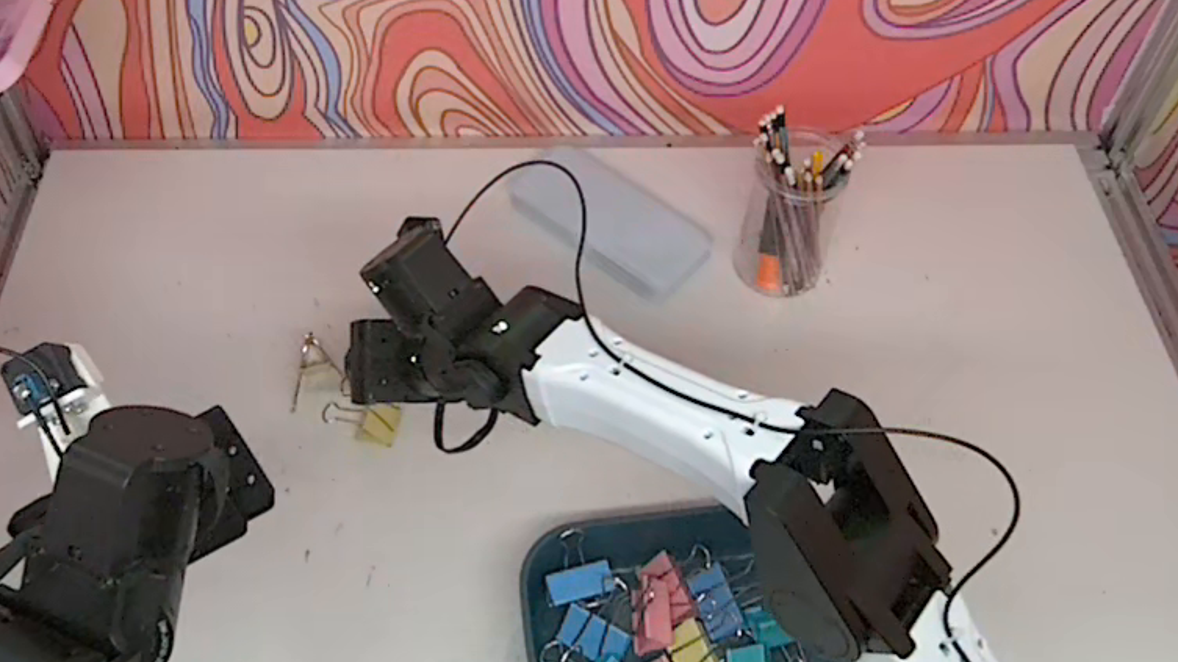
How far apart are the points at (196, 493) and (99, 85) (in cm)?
78.1
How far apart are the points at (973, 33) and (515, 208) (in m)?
0.499
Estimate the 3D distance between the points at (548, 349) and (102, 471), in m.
0.304
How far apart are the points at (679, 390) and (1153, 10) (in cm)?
78.6
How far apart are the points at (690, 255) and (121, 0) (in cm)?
60.8
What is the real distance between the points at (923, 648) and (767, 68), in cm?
70.3
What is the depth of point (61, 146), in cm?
124.8
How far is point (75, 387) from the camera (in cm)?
60.7
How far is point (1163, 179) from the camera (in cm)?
120.9
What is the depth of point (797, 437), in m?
0.628
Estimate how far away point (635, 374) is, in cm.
69.0
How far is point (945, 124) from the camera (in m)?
1.266
